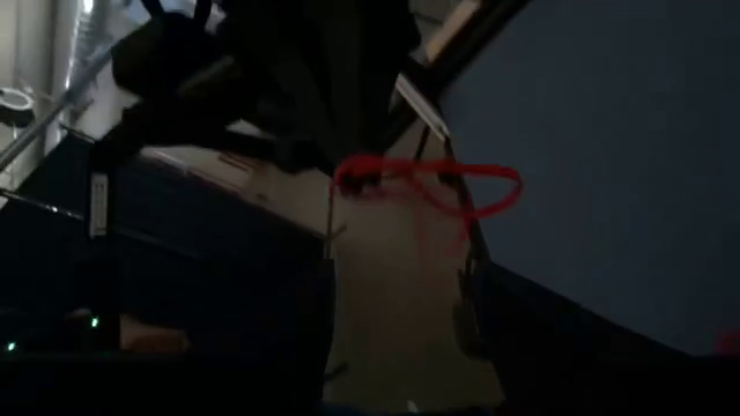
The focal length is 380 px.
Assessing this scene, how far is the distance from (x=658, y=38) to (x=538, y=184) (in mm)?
165

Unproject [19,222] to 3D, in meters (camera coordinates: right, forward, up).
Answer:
(-1.655, 1.744, -0.052)

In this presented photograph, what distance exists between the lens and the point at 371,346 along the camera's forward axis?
5.885 feet

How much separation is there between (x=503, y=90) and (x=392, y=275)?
147.2 centimetres

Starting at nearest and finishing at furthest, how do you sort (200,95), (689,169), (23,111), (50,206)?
(200,95) < (689,169) < (50,206) < (23,111)

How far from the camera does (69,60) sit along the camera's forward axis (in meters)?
3.70

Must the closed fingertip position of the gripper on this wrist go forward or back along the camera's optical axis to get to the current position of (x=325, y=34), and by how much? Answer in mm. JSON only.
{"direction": "forward", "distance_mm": 26}

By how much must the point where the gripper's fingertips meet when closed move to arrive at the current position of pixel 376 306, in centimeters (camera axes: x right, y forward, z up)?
(0.7, 178.1, -46.1)

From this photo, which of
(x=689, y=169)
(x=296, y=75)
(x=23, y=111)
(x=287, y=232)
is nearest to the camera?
(x=296, y=75)

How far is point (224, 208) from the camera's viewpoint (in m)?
2.37

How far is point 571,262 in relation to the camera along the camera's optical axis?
32.6cm

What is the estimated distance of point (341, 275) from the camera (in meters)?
2.33

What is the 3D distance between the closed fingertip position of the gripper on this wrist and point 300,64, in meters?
0.09

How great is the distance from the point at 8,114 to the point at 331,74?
5243 mm

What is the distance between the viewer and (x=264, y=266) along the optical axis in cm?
237.4

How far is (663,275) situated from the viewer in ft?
0.87

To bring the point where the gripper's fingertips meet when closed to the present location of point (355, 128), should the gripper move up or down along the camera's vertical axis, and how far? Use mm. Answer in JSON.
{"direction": "up", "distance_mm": 47}

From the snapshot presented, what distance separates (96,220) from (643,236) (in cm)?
70.1

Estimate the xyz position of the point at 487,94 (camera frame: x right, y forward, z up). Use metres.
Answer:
(0.159, 0.520, 0.162)

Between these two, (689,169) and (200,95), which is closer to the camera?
(200,95)

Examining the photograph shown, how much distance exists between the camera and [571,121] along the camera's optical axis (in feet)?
1.26

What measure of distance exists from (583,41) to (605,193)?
0.20 m

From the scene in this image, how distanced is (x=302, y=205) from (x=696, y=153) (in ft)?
9.83

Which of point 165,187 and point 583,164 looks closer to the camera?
point 583,164

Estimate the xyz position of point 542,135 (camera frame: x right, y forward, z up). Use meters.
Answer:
(0.186, 0.409, 0.082)

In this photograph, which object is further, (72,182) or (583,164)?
(72,182)

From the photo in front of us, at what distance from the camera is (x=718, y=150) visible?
0.27 metres
